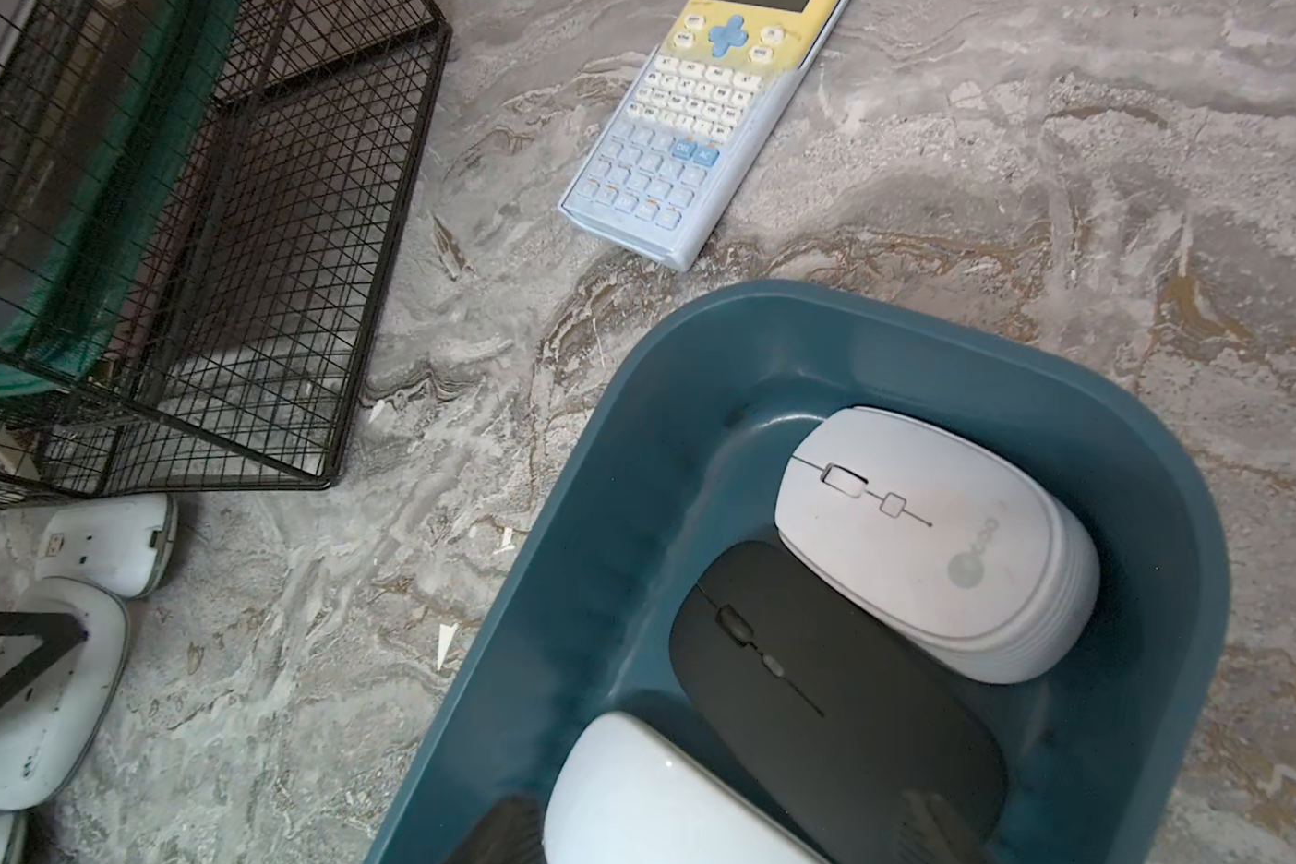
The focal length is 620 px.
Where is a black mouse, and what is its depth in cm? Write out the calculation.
Position in the image: (822, 696)
Opposite edges: (759, 781), (910, 643)
Size in pixels = √((910 - 759)² + (781 - 643)²) = 205 px
Physical size ≈ 6.1 cm
Distance = focal length × physical size / size in pixels = 620 × 6.1 / 205 = 18.4 cm
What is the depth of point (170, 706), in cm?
32.6
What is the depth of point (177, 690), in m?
0.327
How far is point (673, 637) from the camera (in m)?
0.218
